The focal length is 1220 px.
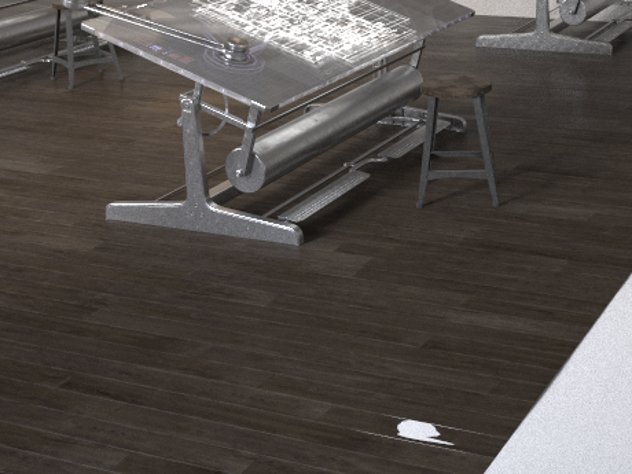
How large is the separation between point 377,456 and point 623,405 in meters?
0.76

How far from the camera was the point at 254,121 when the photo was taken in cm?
500

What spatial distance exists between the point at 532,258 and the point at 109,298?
1607mm

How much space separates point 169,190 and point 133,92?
2024 millimetres

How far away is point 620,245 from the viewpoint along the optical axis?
188 inches

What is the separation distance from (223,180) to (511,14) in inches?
170

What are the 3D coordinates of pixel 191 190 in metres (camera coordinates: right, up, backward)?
(-0.52, 0.20, -5.21)

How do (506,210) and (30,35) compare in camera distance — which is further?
(30,35)

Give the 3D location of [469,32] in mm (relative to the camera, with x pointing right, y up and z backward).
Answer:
(1125, 1509, -8849)

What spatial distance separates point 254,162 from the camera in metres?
5.11

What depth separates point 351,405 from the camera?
375cm

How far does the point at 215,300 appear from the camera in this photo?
15.0 ft

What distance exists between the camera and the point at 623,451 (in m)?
3.38

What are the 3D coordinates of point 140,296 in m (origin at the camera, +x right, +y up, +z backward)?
(-0.64, -0.21, -4.67)

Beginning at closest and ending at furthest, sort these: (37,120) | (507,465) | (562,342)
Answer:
(507,465) < (562,342) < (37,120)

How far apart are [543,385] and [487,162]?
1.70 m

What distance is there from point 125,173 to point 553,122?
225cm

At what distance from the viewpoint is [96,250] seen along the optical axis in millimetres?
5147

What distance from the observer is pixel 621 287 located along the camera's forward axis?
4403 mm

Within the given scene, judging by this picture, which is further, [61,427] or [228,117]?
[228,117]

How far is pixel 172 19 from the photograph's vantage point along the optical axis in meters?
5.25

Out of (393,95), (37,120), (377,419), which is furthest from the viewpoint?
(37,120)

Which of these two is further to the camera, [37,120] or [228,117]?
[37,120]
